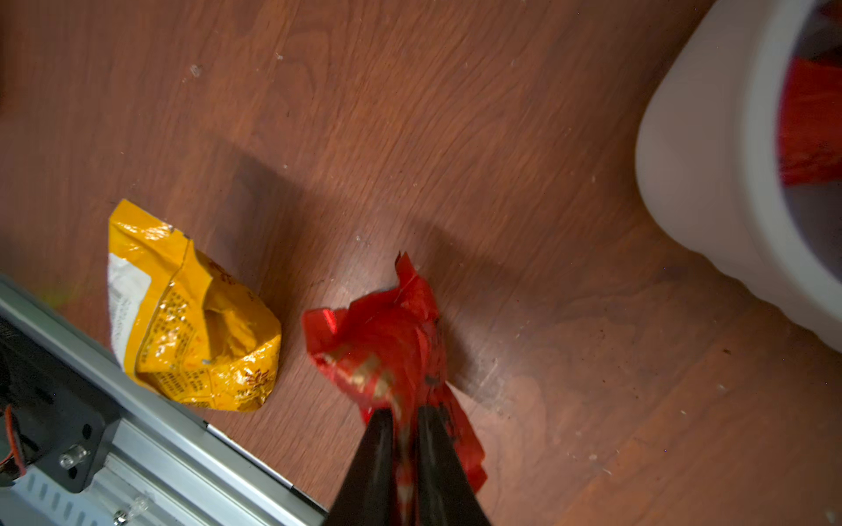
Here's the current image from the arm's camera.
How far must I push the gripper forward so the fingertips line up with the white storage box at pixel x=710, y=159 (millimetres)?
13 millimetres
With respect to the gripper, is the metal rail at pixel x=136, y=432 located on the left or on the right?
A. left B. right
A. left
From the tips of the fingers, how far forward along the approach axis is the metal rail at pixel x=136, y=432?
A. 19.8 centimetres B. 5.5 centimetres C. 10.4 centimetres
B. 5.5 centimetres
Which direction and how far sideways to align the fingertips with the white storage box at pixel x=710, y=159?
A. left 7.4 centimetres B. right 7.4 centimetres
B. right 7.4 centimetres
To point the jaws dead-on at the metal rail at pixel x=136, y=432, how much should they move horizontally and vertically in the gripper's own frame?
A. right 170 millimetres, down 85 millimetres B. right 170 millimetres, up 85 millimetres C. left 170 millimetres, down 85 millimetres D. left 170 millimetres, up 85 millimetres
C. left 170 millimetres, down 85 millimetres
